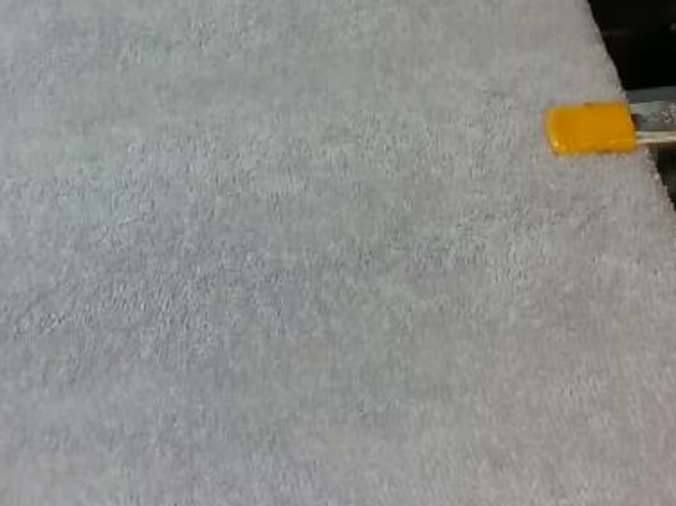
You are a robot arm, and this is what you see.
Prompt: Which of point column 82, row 20 or point column 489, row 501 is the shorter distance from the camera?
Response: Going with point column 489, row 501.

Prompt: depth from camera for point column 233, row 227
A rough figure will do.
Response: Somewhere near 450 mm.

Prompt: Distance between point column 489, row 501 and point column 58, row 463 please
A rough figure will do.
Response: I get 147 mm.

